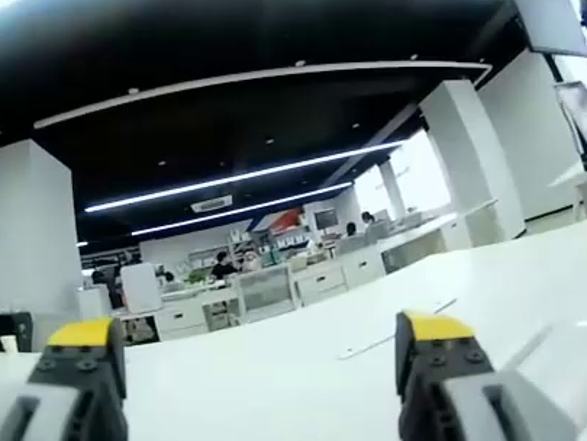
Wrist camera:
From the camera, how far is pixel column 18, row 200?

around 2.04 meters

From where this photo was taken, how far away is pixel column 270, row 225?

around 5.11 meters

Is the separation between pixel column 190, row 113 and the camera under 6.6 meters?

yep

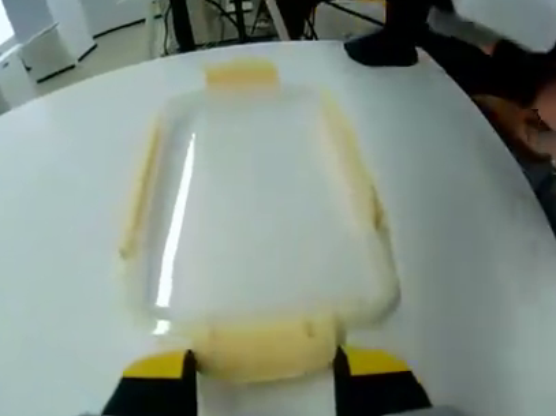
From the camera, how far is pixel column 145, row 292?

around 0.14 meters

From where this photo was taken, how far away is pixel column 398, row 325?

around 0.12 meters

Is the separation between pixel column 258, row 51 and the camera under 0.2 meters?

nope

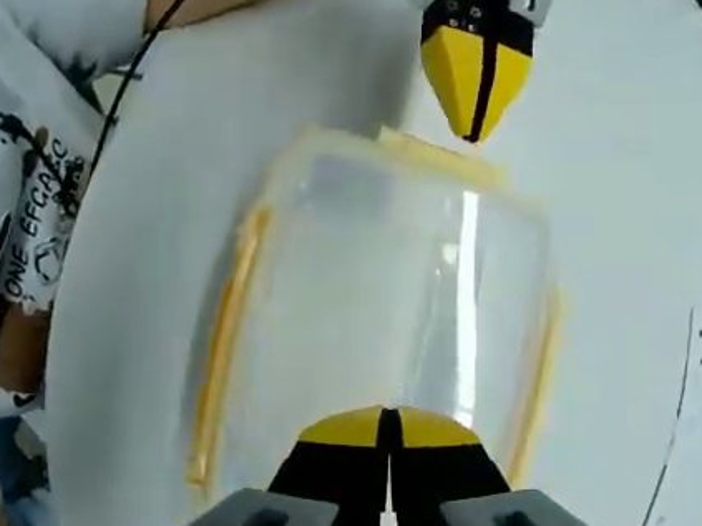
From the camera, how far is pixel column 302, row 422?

around 0.19 meters

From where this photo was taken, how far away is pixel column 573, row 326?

around 0.22 meters

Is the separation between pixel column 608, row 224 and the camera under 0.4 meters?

yep

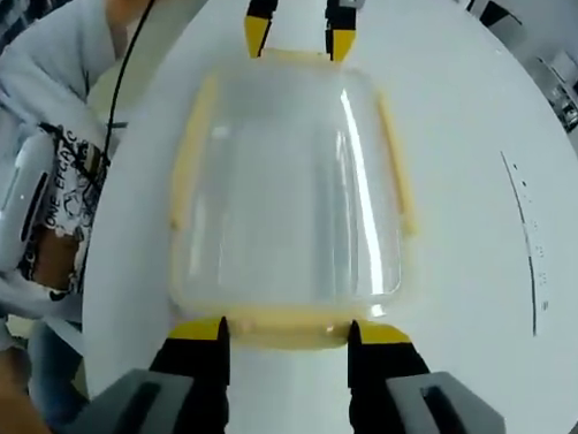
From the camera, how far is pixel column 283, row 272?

around 0.20 meters

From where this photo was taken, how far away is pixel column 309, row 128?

around 0.25 meters

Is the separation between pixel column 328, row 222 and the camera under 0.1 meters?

nope

